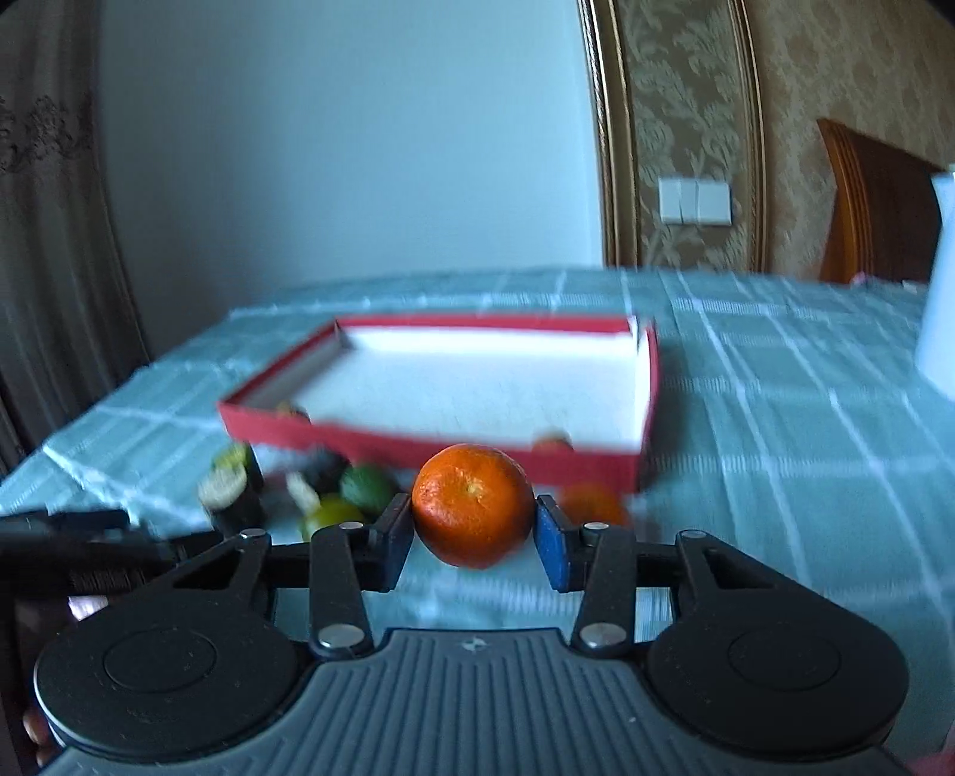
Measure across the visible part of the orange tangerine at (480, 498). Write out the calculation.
Physical size ≈ 3.6 cm
Edge pixels: (422, 539), (522, 470)
Size in pixels = √((522 - 422)² + (539 - 470)²) = 121 px
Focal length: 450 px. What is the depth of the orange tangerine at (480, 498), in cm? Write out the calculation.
Distance from the camera = focal length · physical size / size in pixels = 450 · 3.6 / 121 = 13.4 cm
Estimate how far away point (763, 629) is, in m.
0.05
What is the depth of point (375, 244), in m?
0.92
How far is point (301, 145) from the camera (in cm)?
81.2
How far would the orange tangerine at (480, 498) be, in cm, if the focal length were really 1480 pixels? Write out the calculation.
Distance from the camera = focal length · physical size / size in pixels = 1480 · 3.6 / 121 = 44.0 cm
